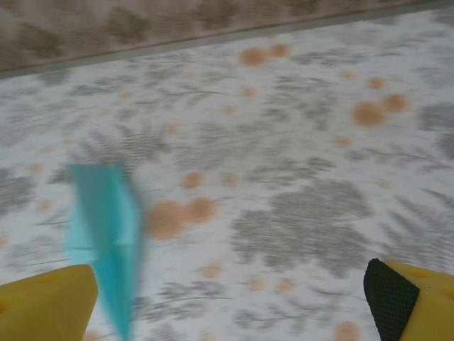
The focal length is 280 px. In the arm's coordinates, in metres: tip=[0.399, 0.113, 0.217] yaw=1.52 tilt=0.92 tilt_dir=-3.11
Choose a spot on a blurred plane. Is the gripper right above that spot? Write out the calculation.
Blurred plane: at (107, 238)
Spot straight below the gripper: (253, 299)
Gap right in the picture ≈ -0.153 m
Gap up in the picture ≈ 0.061 m
Picture right, in the arm's axes = (cos(yaw), sin(yaw)) = (cos(1.52), sin(1.52)) = (0.051, 0.999)
Picture up, in the arm's axes = (-sin(yaw), cos(yaw)) = (-0.999, 0.051)
Move = gap right × picture right + gap up × picture up = -0.153 × (0.051, 0.999) + 0.061 × (-0.999, 0.051) = (-0.069, -0.150) m
Target = tip + move = (0.399, 0.113) + (-0.069, -0.150) = (0.330, -0.037) m
Length of the move = √((-0.069)² + (-0.150)²) = 0.165 m
Lined up (within 0.02 m)? 0.165 ≥ 0.02, so no
